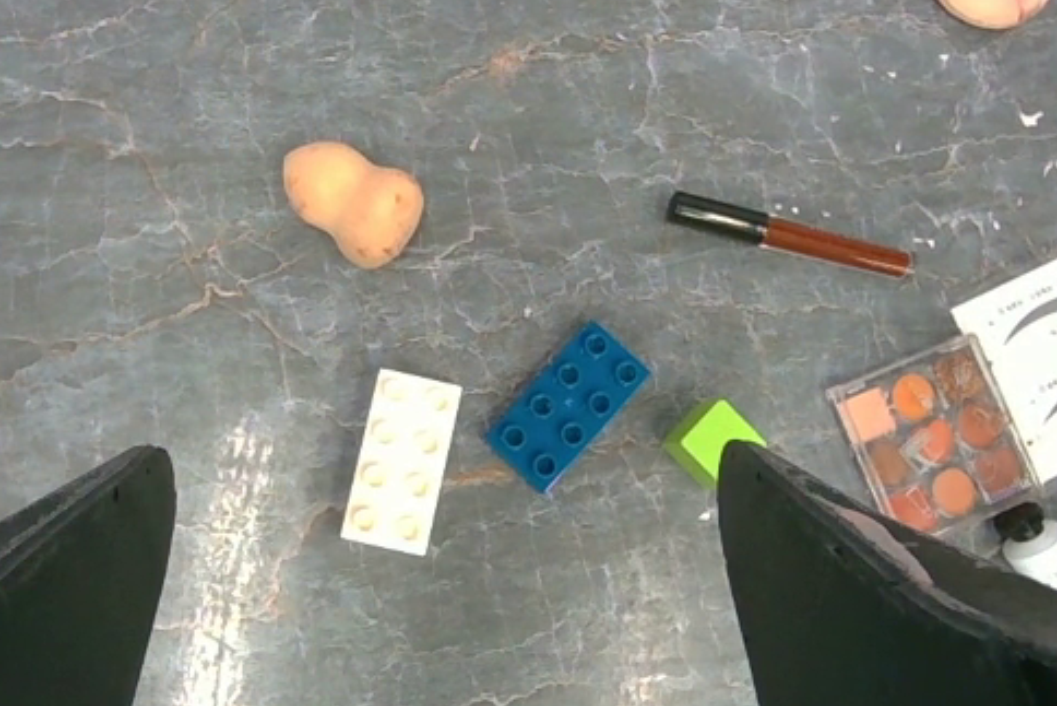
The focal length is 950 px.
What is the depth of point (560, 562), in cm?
36.5
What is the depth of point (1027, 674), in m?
0.070
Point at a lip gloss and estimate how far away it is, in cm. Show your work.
Position in the image: (699, 213)
Endpoints: (668, 205), (911, 269)
Size in pixels = sqrt((911 - 668)**2 + (269 - 205)**2) = 251 px
Real size ~ 10.4 cm
Distance from the camera = focal length * real size / size in pixels = 950 * 10.4 / 251 = 39.4 cm
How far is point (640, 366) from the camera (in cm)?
36.6
